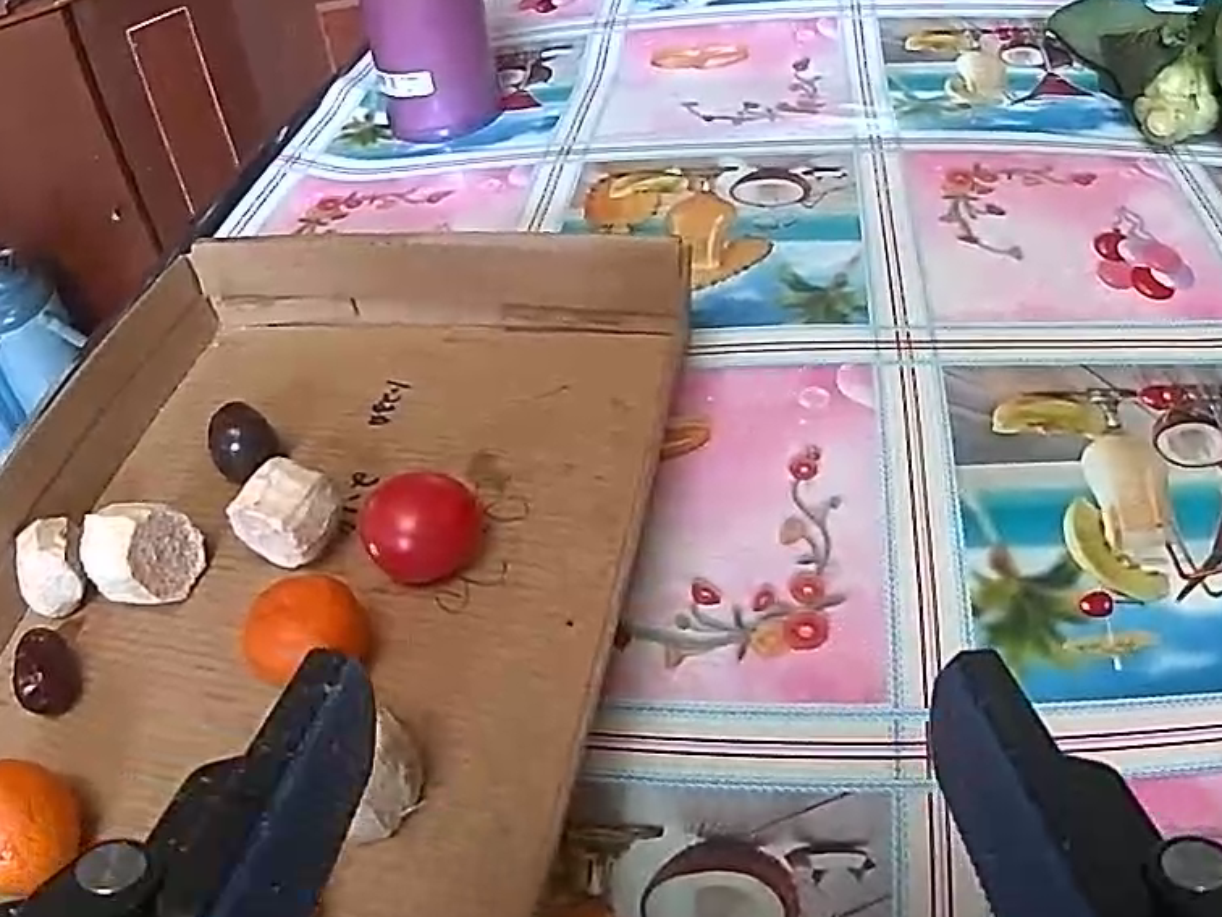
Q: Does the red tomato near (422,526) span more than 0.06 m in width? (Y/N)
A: N
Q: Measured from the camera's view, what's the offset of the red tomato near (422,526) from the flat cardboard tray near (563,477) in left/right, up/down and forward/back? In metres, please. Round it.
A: 0.03 to the left, then 0.01 down, then 0.04 back
